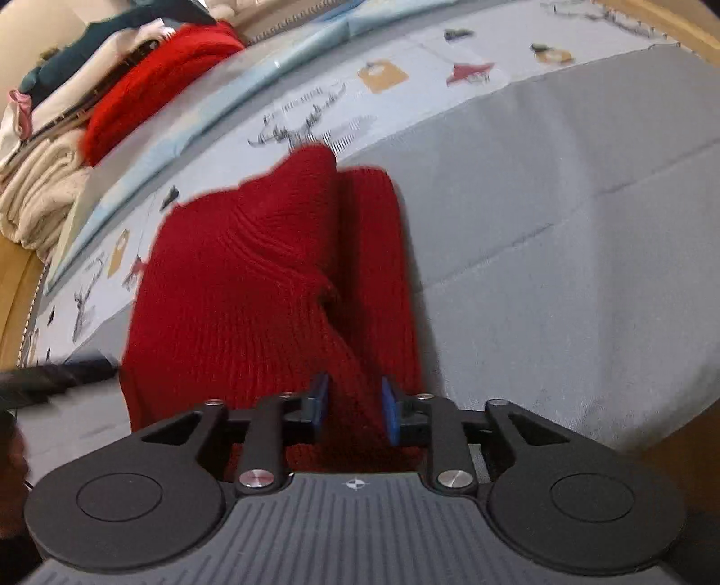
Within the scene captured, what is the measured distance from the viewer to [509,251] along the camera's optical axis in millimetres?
236

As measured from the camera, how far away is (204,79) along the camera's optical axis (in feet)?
2.25

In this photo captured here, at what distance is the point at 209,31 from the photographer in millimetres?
680

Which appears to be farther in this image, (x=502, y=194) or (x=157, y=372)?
(x=502, y=194)

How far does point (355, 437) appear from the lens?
0.13 m

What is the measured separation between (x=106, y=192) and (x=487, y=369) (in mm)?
1081

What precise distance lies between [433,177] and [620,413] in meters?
0.26

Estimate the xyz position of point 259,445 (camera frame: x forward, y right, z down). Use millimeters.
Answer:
(69, -23, 33)

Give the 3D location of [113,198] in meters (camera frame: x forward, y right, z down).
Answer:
(0.734, -0.703, -0.287)

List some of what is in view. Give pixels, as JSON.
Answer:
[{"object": "red knit garment", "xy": [252, 288]}]

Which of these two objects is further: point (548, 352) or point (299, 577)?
point (548, 352)

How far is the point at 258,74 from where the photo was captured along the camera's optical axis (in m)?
0.64

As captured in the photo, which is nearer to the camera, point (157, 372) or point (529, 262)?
point (157, 372)

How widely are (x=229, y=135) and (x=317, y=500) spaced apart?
26.63 inches

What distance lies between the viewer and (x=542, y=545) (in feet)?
0.12

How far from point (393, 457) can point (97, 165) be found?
1084mm

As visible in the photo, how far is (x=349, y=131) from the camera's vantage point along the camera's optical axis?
396 mm

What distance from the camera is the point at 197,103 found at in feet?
2.38
